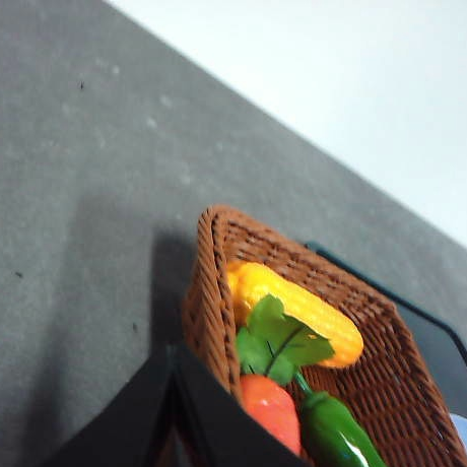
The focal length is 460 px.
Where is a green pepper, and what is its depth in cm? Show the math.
Location: (333, 439)
Opposite edges: (309, 454), (355, 421)
Apparent size = sqrt((355 - 309)^2 + (454 - 421)^2) = 57 px
Actual size: about 3.3 cm
Depth = focal length * actual size / apparent size = 460 * 3.3 / 57 = 26.6 cm
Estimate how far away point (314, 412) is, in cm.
27.2
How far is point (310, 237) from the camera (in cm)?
54.0
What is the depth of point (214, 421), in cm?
8.4
